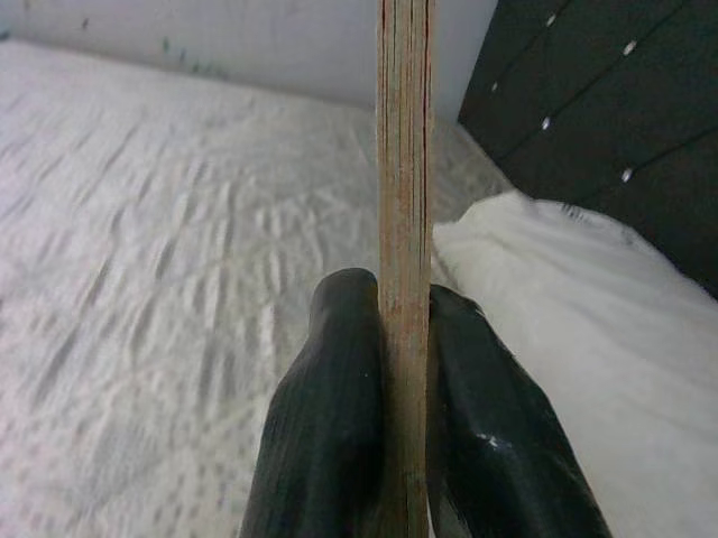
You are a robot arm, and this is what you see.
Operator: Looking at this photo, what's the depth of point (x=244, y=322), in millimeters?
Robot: approximately 563 mm
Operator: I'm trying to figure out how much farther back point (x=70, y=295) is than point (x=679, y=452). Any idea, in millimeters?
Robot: approximately 154 mm
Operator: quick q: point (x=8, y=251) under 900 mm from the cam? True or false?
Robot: true
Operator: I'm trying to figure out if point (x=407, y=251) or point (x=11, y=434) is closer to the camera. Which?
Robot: point (x=407, y=251)
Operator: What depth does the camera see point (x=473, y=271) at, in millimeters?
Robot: approximately 642 mm
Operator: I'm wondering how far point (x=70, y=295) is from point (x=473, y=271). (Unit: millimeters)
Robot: approximately 512 mm
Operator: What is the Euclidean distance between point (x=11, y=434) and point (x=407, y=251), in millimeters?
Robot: approximately 470 mm
